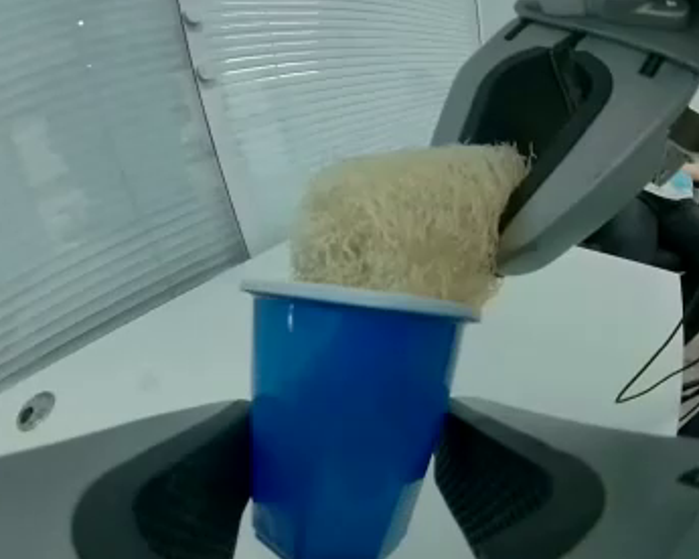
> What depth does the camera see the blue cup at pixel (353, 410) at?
8.5 centimetres
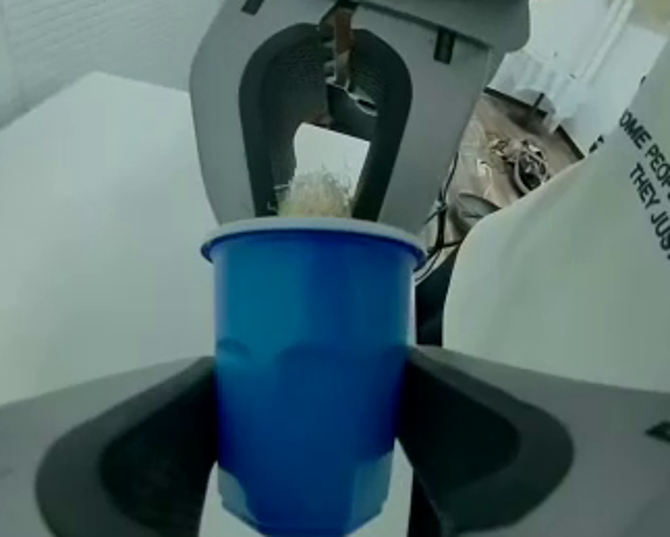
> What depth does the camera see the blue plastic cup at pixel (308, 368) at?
7.1 centimetres
